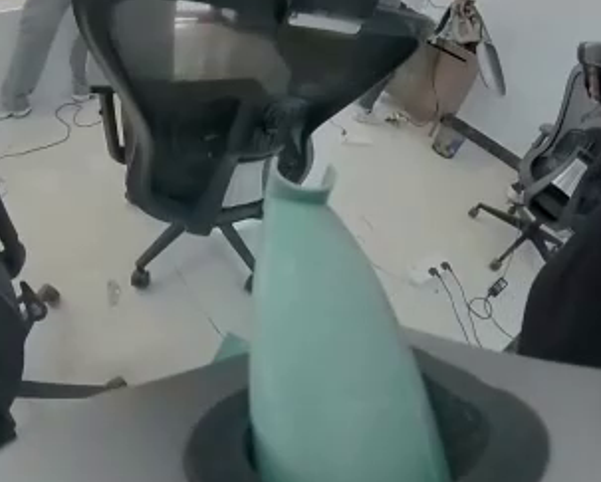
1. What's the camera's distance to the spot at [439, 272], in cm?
173.9 centimeters
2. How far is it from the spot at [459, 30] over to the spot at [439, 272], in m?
2.378 meters
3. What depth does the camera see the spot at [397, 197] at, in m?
2.142 meters
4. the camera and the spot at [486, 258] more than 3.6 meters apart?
no
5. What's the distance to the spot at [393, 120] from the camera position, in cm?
291.7 centimeters
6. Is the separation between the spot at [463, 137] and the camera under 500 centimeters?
yes
